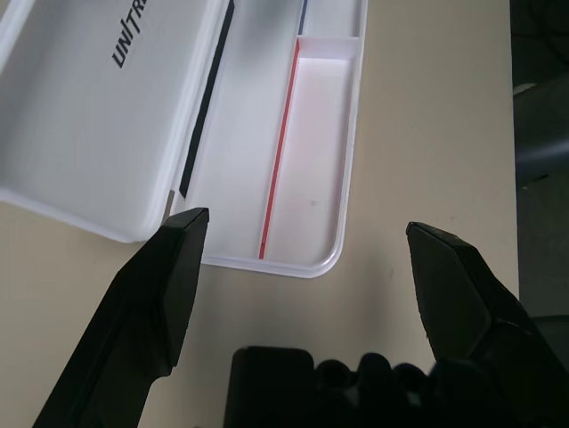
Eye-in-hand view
Q1. What's nearer the camera in this picture, the open case at (302, 161) or the spot at (249, 377)?
A1. spot at (249, 377)

Q2. What's the depth of the spot at (342, 259) in this frame, in mm? Number only.
A2. 169

Q3. Which one is farther, camera-wise: the spot at (117, 19) or the spot at (412, 227)?
A3. spot at (117, 19)

Q4. Range to the spot at (63, 257), in mm? Number only.
A4. 189

Q5. Give me the depth of the spot at (445, 225). (Unit: mm) Number only.
A5. 166

Q6. Now find how far the open case at (302, 161) is from the spot at (412, 227). (Unit: mm) Number only.
A6. 84

Q7. If you measured straight from the spot at (406, 273) to the spot at (445, 225) with a ruler, what would you get, in mm? Number only.
A7. 30

